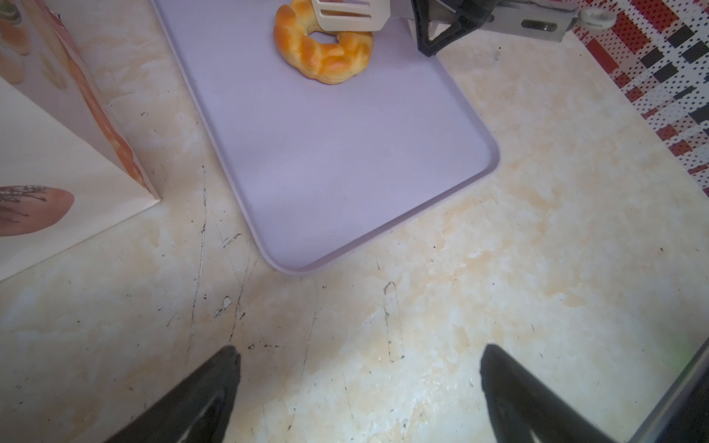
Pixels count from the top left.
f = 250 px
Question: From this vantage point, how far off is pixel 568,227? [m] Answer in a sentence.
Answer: From the viewpoint of this photo, pixel 568,227 is 0.279 meters away.

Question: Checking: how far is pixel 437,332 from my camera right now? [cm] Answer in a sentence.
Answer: The camera is separated from pixel 437,332 by 21.0 centimeters.

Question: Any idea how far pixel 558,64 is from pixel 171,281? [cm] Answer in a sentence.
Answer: Pixel 558,64 and pixel 171,281 are 55.1 centimeters apart.

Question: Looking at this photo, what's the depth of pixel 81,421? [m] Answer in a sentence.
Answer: Along the camera's viewing axis, pixel 81,421 is 0.148 meters out.

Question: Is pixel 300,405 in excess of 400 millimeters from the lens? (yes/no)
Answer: no

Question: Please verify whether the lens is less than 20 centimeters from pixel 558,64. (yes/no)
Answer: no

